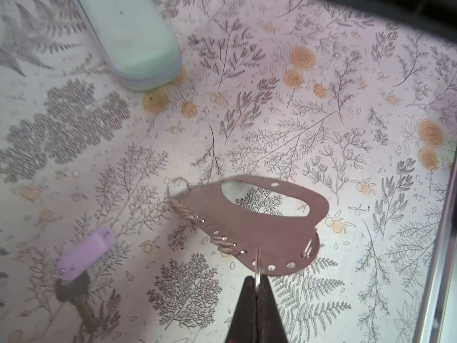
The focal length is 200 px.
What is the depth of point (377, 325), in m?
0.199
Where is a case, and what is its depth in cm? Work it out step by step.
Pixel: (126, 26)
Edges: (96, 44), (157, 8)
Size in pixels = √((157 - 96)² + (44 - 8)²) = 71 px
Actual size ≈ 7.2 cm
Distance from the camera = focal length · actual size / size in pixels = 200 · 7.2 / 71 = 20.3 cm
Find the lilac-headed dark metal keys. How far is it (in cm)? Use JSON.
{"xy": [83, 253], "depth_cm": 18.1}
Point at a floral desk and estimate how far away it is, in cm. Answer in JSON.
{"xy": [289, 105], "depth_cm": 26.3}
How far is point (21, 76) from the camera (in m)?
0.226
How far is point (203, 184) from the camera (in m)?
0.217
